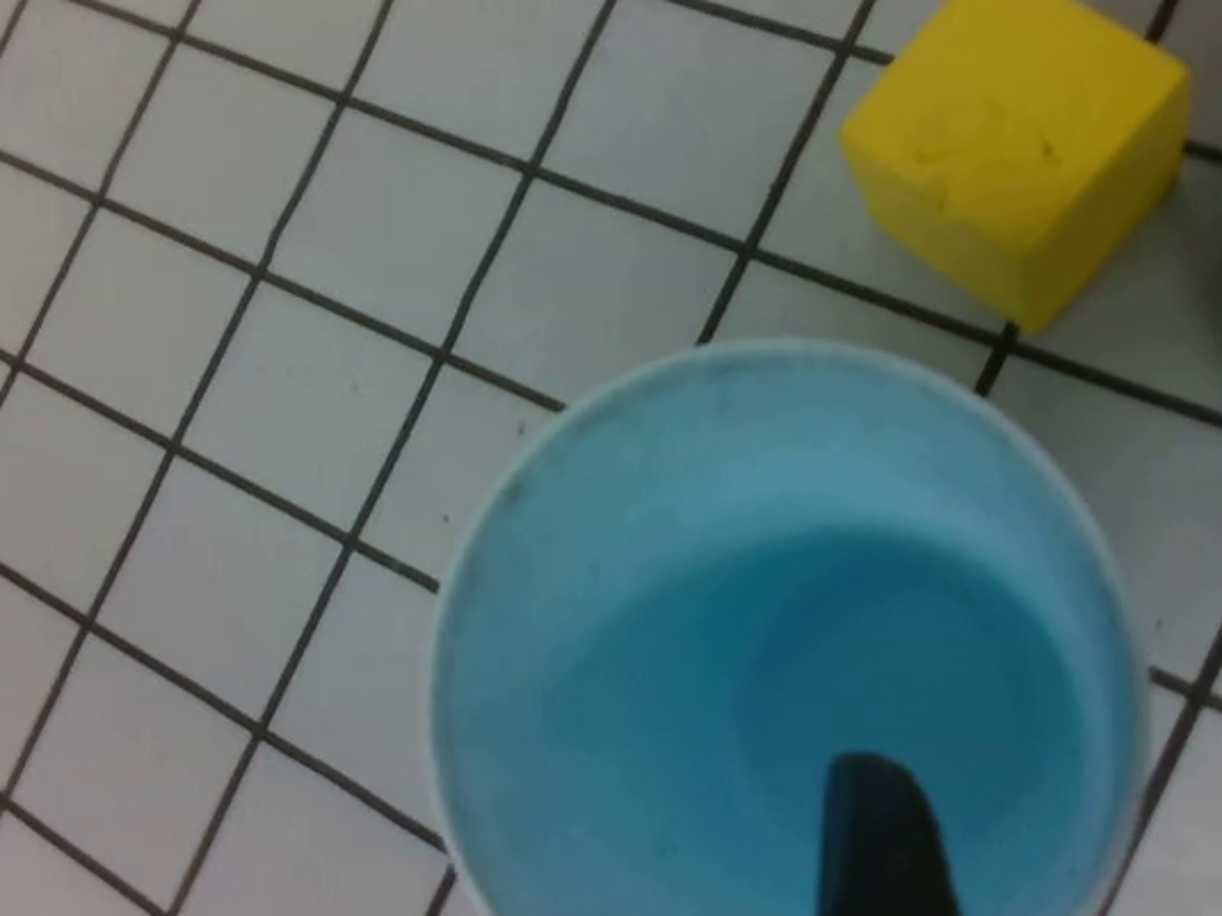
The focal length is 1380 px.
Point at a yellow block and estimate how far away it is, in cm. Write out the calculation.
Pixel: (1017, 138)
Edges: (923, 255), (1113, 23)
Size in the image = √((1113 - 923)² + (255 - 23)²) = 300 px
Real size ≈ 4.6 cm
Distance from the camera = focal length × real size / size in the image = 1380 × 4.6 / 300 = 21.2 cm
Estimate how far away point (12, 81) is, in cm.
32.0
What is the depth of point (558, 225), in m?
0.264
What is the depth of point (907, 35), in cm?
24.2
